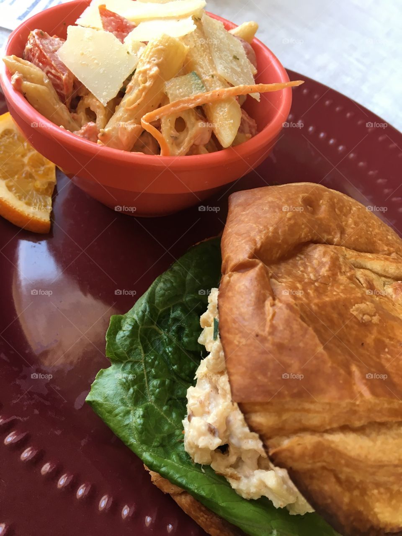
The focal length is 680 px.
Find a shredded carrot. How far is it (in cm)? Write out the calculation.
Location: (204, 101)
Edges: (143, 126), (302, 80)
Size in the image = sqrt((302 - 143)^2 + (126 - 80)^2) = 166 px
True size ≈ 5.7 cm
Distance from the camera = focal length * true size / size in the image = 680 * 5.7 / 166 = 23.3 cm
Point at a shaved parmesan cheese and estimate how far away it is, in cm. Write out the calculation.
Location: (229, 55)
Edges: (203, 15), (256, 99)
Size in the image = sqrt((256 - 203)^2 + (99 - 15)^2) = 99 px
True size ≈ 3.8 cm
Distance from the camera = focal length * true size / size in the image = 680 * 3.8 / 99 = 26.1 cm
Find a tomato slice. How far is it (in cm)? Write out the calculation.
Location: (50, 62)
Edges: (32, 31), (70, 99)
Size in the image = sqrt((70 - 32)^2 + (99 - 31)^2) = 78 px
True size ≈ 2.9 cm
Distance from the camera = focal length * true size / size in the image = 680 * 2.9 / 78 = 25.3 cm
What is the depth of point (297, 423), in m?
0.199
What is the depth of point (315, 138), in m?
0.325
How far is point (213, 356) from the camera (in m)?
0.215
